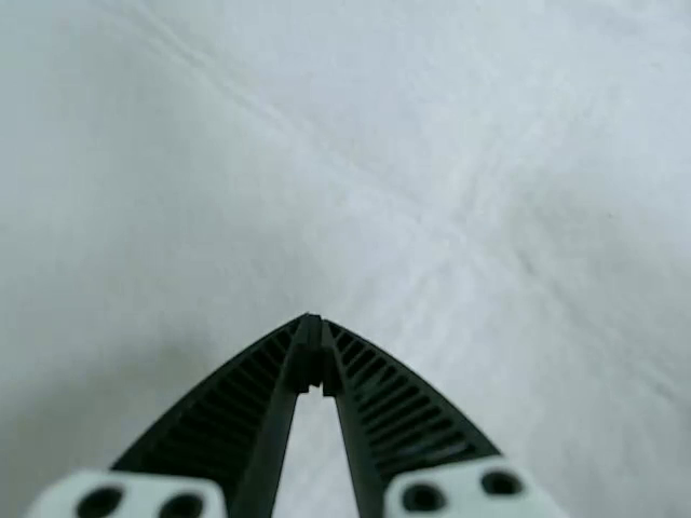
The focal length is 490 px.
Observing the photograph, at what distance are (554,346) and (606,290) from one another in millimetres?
30

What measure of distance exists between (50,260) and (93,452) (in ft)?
0.21

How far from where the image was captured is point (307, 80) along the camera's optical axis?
19.1cm

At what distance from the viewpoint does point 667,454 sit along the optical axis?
16.0 cm

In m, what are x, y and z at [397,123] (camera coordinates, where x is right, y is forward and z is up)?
(0.020, 0.189, 0.053)

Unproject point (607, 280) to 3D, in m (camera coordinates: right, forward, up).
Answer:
(0.095, 0.177, -0.008)

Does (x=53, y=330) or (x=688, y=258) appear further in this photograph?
(x=688, y=258)

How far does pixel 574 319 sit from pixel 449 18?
0.437 feet

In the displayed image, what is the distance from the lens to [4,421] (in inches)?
5.73

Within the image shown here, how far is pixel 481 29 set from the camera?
0.679 ft

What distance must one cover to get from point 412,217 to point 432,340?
0.147 ft

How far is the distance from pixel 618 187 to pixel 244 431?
170 mm

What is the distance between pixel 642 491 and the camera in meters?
0.16

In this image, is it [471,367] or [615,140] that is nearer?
[471,367]

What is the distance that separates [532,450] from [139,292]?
0.449ft

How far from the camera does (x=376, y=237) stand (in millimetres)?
173

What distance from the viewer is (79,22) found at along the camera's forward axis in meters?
0.19

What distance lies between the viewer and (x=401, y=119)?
7.45 inches

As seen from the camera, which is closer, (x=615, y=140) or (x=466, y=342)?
(x=466, y=342)

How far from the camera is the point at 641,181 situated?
7.54 inches

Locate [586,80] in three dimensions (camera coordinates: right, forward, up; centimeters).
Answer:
(10.1, 20.4, 7.5)
